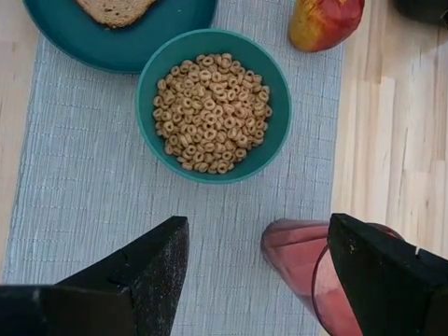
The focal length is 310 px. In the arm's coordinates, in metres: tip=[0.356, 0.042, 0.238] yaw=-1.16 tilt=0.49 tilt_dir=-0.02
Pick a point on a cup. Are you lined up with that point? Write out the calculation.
Cup: at (297, 256)
Where the gripper would land: (195, 204)
Error right in the picture: about 0.068 m
Error up in the picture: about -0.038 m
Picture right, in the arm's axes = (cos(yaw), sin(yaw)) = (cos(-1.16), sin(-1.16)) = (0.399, -0.917)
Picture up, in the arm's axes = (-sin(yaw), cos(yaw)) = (0.917, 0.399)
Move = error right * picture right + error up * picture up = 0.068 * (0.399, -0.917) + (-0.038) * (0.917, 0.399) = (-0.008, -0.078) m
New position = tip + move = (0.356, 0.042) + (-0.008, -0.078) = (0.348, -0.036) m
Length of the move = sqrt((-0.008)^2 + (-0.078)^2) = 0.078 m
Lined up (within 0.02 m)? 0.078 >= 0.02, so no
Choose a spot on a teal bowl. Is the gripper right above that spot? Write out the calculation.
Teal bowl: at (147, 85)
Where the gripper would land: (195, 204)
Error right in the picture: about -0.053 m
Error up in the picture: about 0.116 m
Picture right, in the arm's axes = (cos(yaw), sin(yaw)) = (cos(-1.16), sin(-1.16)) = (0.399, -0.917)
Picture up, in the arm's axes = (-sin(yaw), cos(yaw)) = (0.917, 0.399)
Move = error right * picture right + error up * picture up = -0.053 * (0.399, -0.917) + 0.116 * (0.917, 0.399) = (0.085, 0.095) m
New position = tip + move = (0.356, 0.042) + (0.085, 0.095) = (0.441, 0.137) m
Length of the move = sqrt(0.085^2 + 0.095^2) = 0.127 m
Lined up (within 0.02 m)? 0.127 >= 0.02, so no
